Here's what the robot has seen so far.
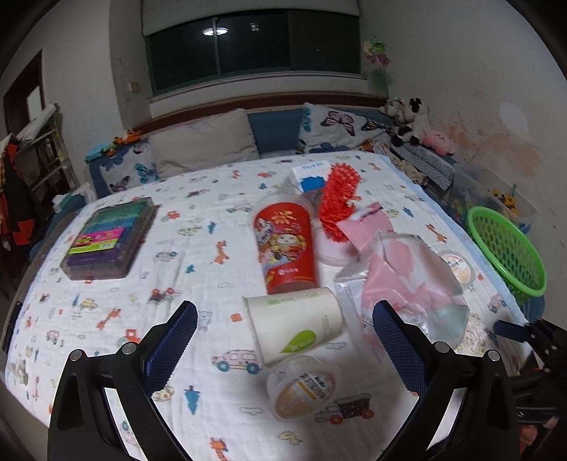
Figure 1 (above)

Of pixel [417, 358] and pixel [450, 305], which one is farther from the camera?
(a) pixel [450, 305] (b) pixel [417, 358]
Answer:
a
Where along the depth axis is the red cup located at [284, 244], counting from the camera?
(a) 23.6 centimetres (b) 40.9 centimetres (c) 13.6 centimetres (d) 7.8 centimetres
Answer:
a
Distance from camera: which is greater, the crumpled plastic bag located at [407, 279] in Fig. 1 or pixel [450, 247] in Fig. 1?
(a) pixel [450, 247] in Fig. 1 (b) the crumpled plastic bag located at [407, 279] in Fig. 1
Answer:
a
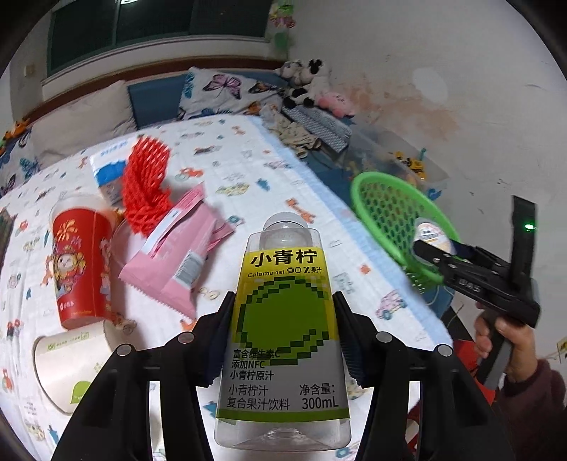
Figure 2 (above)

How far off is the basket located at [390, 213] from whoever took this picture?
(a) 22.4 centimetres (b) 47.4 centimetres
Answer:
b
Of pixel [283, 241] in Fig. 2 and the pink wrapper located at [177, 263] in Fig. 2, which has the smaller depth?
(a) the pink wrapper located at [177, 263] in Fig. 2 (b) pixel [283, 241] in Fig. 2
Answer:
b
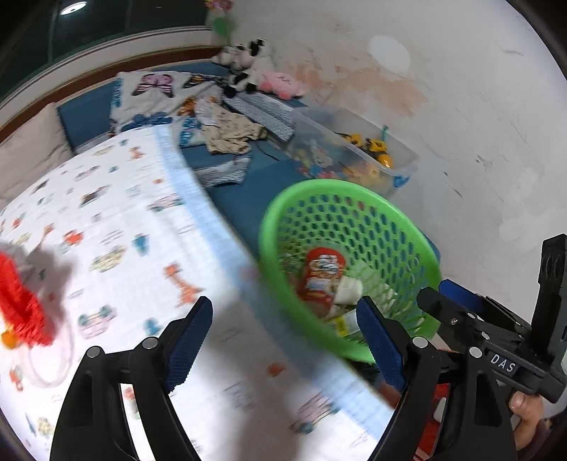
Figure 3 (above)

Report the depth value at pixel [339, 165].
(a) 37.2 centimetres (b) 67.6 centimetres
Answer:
b
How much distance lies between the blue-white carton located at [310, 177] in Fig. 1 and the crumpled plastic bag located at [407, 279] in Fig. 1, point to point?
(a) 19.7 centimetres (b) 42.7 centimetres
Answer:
a
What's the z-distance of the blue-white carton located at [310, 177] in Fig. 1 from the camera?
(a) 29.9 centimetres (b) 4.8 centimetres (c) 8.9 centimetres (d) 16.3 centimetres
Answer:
a
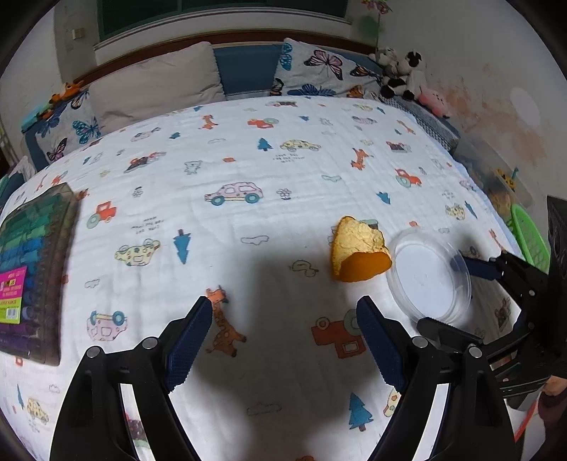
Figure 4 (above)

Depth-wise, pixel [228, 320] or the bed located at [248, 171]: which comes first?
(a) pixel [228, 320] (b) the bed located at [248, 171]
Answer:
a
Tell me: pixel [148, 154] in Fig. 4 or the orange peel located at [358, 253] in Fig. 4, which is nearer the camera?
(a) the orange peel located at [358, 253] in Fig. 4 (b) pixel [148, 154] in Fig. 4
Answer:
a
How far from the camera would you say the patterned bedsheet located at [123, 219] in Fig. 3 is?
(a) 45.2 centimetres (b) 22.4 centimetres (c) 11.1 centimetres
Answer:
b
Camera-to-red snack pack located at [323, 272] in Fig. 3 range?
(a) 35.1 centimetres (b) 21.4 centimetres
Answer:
a
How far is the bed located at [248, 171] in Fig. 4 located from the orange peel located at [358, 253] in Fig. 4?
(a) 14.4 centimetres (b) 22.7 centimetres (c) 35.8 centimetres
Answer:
a
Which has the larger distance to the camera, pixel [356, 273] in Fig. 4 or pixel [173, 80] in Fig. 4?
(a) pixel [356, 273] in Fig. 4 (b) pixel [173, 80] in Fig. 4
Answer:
b
